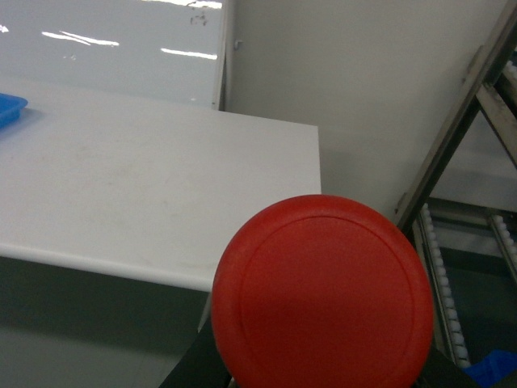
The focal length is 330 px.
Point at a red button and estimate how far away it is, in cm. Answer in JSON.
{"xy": [323, 295], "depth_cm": 6.4}
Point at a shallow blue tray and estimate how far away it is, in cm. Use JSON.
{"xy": [10, 109], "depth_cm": 59.7}
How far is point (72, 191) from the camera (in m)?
0.494
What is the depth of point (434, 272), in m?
1.049
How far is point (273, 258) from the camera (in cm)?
6.5
